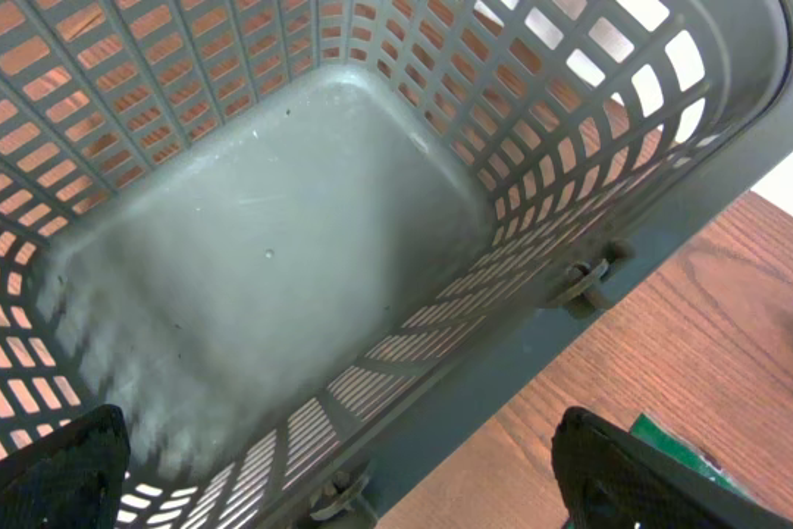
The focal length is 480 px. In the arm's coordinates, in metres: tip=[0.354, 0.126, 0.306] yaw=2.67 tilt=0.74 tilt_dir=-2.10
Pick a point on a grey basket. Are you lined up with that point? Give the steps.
Grey basket: pixel (306, 221)
Spot straight below the gripper: (312, 412)
Gap right in the picture ≈ -0.010 m
Gap up in the picture ≈ 0.156 m
Picture right, in the arm's axes = (cos(yaw), sin(yaw)) = (cos(2.67), sin(2.67)) = (-0.891, 0.454)
Picture up, in the arm's axes = (-sin(yaw), cos(yaw)) = (-0.454, -0.891)
Move = gap right × picture right + gap up × picture up = -0.010 × (-0.891, 0.454) + 0.156 × (-0.454, -0.891) = (-0.062, -0.144) m
Target = tip + move = (0.354, 0.126) + (-0.062, -0.144) = (0.292, -0.018) m
Length of the move = √((-0.062)² + (-0.144)²) = 0.157 m
Lined up (within 0.02 m)? 0.157 ≥ 0.02, so no
